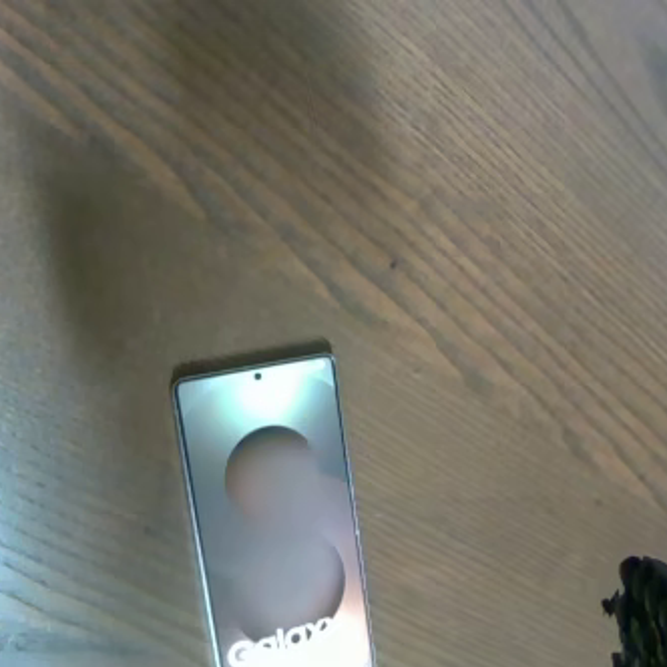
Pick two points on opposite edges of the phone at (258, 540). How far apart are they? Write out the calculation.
Real size ~ 7.7 cm
Opposite edges: (198, 550), (357, 526)
Size in pixels = sqrt((357 - 198)**2 + (550 - 526)**2) = 161 px
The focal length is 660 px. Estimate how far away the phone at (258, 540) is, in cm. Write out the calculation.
Depth = focal length * real size / size in pixels = 660 * 7.7 / 161 = 31.6 cm
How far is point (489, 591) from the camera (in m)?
0.36
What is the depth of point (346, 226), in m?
0.32
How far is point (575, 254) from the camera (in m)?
0.39
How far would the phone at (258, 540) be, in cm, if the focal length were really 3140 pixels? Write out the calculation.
Depth = focal length * real size / size in pixels = 3140 * 7.7 / 161 = 150.2 cm
